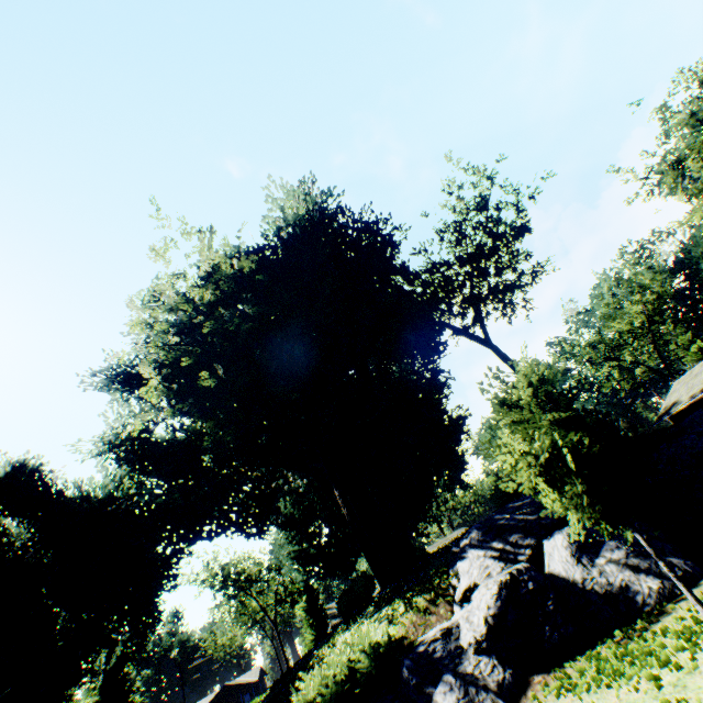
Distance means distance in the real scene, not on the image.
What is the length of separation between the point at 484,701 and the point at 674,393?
128 ft

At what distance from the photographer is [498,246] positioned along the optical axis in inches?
866

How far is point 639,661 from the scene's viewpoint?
556 cm

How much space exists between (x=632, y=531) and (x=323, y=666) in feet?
30.9

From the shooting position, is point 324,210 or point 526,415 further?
point 324,210

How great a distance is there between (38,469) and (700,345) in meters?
93.4

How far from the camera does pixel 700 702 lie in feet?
13.4

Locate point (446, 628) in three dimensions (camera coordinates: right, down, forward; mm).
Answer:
(2321, 6775, 8586)

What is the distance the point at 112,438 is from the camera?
90.1ft

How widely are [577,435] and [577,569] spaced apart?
424 centimetres

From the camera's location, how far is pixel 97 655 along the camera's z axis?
119ft

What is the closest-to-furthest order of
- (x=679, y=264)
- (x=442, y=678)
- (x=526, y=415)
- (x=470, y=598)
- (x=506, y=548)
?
1. (x=526, y=415)
2. (x=442, y=678)
3. (x=470, y=598)
4. (x=506, y=548)
5. (x=679, y=264)

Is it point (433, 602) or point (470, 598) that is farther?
point (433, 602)

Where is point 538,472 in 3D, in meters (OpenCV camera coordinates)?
(3.42, 2.22, 6.42)

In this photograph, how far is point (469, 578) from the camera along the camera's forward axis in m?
9.54

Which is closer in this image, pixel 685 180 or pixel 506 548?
pixel 506 548

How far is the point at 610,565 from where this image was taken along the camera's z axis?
7918 millimetres

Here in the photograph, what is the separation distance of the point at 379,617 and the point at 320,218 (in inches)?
824

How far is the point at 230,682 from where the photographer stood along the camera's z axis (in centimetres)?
7312

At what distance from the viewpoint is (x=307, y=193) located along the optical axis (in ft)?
92.6

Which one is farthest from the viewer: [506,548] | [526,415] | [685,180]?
[685,180]

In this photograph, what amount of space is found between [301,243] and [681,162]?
3806cm

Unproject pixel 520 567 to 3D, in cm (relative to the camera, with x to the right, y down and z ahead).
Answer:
(413, 529, 862)
